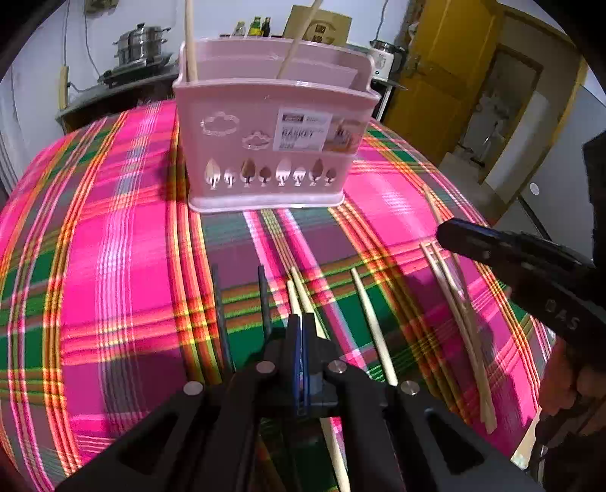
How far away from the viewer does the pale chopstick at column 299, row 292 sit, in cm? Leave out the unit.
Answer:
15.5
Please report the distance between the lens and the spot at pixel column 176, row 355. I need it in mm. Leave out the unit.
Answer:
117
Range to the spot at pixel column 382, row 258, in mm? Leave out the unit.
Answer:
186
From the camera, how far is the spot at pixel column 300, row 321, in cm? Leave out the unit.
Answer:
11.6
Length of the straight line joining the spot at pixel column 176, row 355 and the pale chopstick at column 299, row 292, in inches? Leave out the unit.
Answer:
3.5
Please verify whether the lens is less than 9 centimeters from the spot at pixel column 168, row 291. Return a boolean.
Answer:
False
